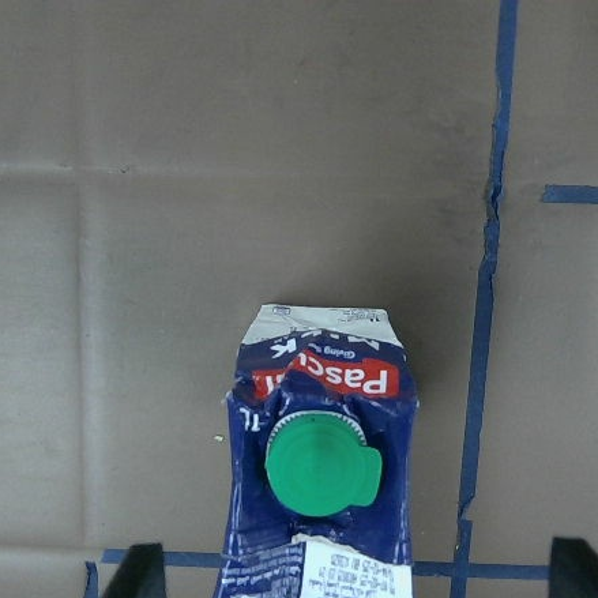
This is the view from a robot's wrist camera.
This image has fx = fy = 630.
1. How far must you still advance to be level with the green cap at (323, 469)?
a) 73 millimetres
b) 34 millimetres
b) 34 millimetres
